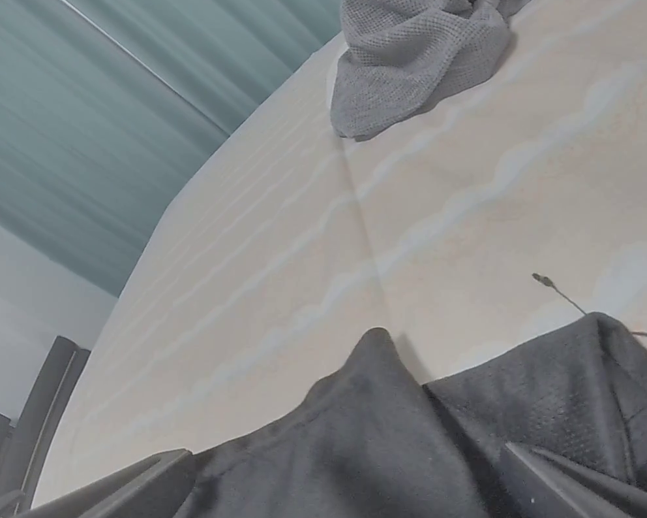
Query: The spot at column 437, row 97: more than 10 centimetres from the lens or not? (yes/no)
Result: yes
Query: Let me know whether the spot at column 45, row 251 is farther from the camera than 500 centimetres. (yes/no)
Result: no
Query: Has the spot at column 426, row 311 got more than 30 centimetres of space between it and the camera? (yes/no)
Result: no
Query: What's the z-distance of the spot at column 249, row 289 from the camera (centimetres)?
Result: 26.6 centimetres
Query: Give the 3D distance separating the spot at column 249, row 289 and the spot at column 117, row 210. In centimetres, please.
Result: 208.9 centimetres
Query: Between the spot at column 426, row 311 and the spot at column 157, row 398, what's the distance (centimetres)?
Result: 27.0 centimetres
Query: Distance of the spot at column 157, row 398 from the lens (centimetres)?
Result: 28.3 centimetres
Query: which one closer to camera, the spot at column 117, row 210 or the spot at column 360, row 122?
Result: the spot at column 360, row 122
